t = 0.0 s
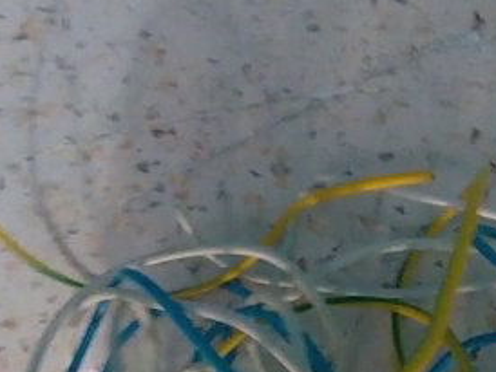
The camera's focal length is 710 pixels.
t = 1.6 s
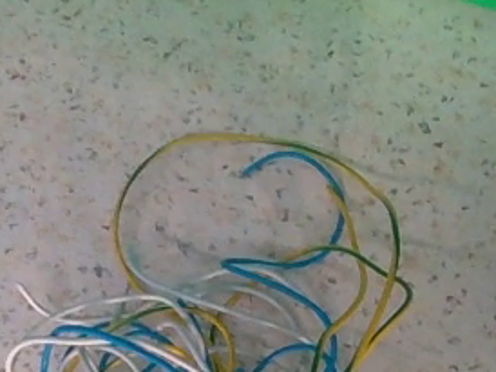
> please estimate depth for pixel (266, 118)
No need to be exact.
257 mm
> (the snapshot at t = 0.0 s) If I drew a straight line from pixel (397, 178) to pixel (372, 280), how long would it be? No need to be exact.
21 mm
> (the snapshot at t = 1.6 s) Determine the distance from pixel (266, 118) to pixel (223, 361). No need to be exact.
88 mm
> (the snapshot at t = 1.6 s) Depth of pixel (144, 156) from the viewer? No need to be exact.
261 mm
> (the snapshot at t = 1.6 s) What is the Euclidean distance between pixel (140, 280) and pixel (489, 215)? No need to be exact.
119 mm
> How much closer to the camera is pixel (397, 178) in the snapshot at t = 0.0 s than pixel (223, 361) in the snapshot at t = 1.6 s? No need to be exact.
87 mm
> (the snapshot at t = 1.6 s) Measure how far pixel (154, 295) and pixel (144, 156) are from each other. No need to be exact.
53 mm
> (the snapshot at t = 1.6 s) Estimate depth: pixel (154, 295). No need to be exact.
242 mm
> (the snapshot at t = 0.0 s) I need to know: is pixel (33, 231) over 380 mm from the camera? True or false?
false
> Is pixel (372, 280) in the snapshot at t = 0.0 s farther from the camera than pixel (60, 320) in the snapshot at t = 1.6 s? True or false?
false
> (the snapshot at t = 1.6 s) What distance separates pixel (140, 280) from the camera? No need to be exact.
244 mm
